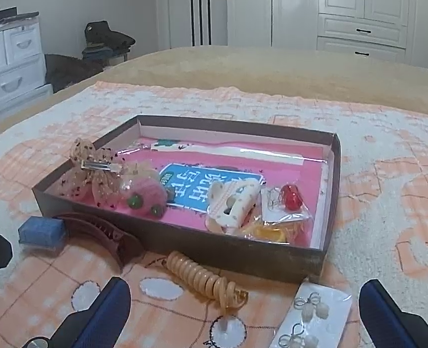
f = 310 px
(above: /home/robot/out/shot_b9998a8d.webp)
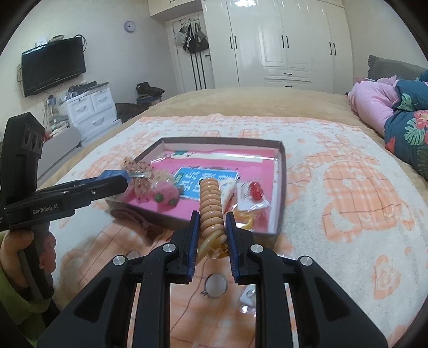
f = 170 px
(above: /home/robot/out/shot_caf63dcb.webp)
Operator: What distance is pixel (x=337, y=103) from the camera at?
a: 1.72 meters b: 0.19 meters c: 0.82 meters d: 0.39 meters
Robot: c
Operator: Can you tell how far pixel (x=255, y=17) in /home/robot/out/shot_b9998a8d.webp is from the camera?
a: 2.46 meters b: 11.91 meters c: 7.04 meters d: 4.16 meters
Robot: a
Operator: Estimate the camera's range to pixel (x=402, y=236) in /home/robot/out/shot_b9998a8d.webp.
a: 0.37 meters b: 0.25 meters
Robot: b
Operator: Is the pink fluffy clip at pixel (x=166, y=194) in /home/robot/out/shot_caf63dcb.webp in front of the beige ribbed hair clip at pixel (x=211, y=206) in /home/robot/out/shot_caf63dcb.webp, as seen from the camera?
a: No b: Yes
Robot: a
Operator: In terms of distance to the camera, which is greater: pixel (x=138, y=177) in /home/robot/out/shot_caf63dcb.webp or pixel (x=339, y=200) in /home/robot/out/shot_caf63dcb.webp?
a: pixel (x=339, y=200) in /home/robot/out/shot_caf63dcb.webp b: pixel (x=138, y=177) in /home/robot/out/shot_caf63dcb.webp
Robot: b
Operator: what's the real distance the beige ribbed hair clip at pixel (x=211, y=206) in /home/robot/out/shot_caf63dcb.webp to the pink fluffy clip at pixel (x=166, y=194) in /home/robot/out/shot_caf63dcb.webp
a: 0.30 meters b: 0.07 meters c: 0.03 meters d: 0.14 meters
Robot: d
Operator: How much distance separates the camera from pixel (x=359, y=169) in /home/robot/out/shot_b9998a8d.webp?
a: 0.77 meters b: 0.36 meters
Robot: b
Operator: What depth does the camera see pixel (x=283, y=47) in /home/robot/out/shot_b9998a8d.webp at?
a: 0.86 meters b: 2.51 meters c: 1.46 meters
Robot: b
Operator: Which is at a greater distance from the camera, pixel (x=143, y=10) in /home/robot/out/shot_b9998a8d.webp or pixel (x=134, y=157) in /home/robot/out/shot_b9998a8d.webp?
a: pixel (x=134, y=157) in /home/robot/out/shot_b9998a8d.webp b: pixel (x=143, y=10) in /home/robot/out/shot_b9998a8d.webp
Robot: b
